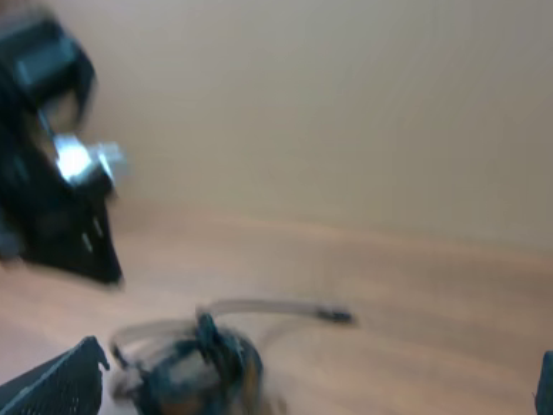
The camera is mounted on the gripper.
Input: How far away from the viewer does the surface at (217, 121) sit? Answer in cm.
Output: 81.0cm
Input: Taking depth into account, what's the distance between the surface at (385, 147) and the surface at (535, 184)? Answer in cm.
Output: 20.4cm
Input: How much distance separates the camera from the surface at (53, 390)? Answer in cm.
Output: 8.4cm
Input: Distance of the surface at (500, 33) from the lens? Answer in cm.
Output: 51.0cm
